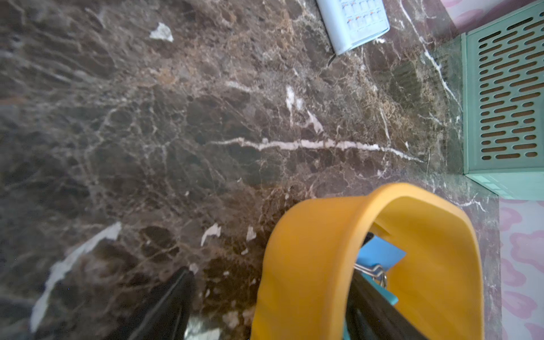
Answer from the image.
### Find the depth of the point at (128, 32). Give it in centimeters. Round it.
Approx. 9 cm

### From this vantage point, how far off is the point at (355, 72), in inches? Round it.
Approx. 7 in

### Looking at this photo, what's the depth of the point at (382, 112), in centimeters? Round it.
Approx. 20 cm

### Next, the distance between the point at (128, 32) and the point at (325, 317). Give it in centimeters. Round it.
Approx. 15 cm

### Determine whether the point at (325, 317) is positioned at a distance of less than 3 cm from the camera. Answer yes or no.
No

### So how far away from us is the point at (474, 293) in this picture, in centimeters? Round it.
Approx. 14 cm

